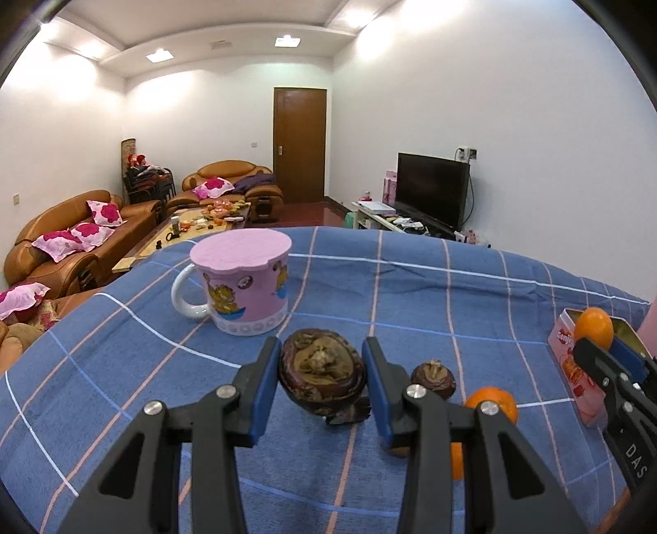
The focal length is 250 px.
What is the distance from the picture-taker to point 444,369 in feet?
0.572

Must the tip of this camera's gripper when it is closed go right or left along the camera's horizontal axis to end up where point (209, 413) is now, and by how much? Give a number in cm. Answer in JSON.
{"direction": "left", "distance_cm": 3.4}

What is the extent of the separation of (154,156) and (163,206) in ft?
4.001

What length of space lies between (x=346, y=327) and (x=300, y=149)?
13.863 ft

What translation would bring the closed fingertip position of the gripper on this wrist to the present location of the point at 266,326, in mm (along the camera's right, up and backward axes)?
(-54, -10, -110)

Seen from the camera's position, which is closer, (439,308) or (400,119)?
(439,308)

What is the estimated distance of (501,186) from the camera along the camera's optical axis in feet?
3.666

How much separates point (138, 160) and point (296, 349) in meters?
4.282

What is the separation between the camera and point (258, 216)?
119.74 inches

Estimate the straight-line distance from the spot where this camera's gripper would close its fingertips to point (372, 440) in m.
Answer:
0.082

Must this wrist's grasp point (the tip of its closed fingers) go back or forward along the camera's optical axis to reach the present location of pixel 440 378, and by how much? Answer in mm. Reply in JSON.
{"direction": "forward", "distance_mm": 36}

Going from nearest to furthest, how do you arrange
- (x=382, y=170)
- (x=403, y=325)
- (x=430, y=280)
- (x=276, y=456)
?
(x=276, y=456)
(x=403, y=325)
(x=430, y=280)
(x=382, y=170)

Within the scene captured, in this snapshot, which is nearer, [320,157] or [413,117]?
[413,117]

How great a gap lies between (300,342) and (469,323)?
230mm

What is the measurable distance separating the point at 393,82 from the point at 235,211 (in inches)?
79.31

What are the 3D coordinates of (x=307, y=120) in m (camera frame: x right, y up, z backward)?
(-0.232, 2.678, -3.597)

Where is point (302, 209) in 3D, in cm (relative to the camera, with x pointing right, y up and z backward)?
(-29.6, 112.2, -384.9)

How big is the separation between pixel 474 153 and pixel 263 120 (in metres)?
3.384

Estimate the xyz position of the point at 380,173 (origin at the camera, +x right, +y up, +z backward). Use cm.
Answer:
(63.9, 116.2, -248.4)

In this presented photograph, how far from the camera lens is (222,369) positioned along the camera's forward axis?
0.638 ft

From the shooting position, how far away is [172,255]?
32.7 centimetres

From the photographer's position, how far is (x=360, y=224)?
7.582 feet

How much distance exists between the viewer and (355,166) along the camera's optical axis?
304.5cm

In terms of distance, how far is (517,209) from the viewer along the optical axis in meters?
1.040

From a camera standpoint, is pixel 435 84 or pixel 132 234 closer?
pixel 435 84

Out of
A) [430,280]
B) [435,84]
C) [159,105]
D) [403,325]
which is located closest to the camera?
[403,325]

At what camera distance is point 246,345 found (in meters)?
0.225
